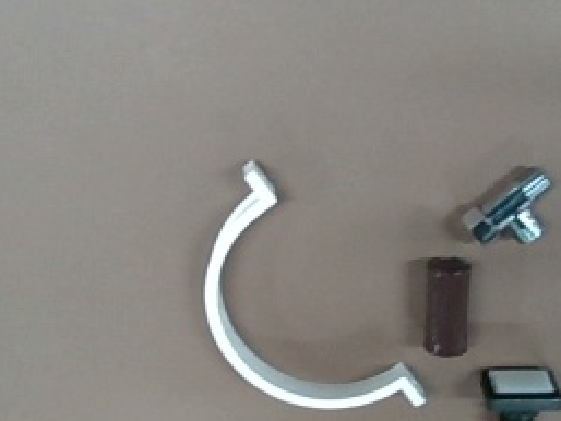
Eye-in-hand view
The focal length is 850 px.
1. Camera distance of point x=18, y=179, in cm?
55.9cm, roughly.
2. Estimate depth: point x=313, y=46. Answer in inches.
I'd estimate 20.8in.
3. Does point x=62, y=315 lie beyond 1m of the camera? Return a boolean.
false
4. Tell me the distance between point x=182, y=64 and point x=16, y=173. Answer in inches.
Just about 5.1in.
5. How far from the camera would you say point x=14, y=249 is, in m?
That's 0.572m.
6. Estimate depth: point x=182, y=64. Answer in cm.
I'd estimate 53.5cm.
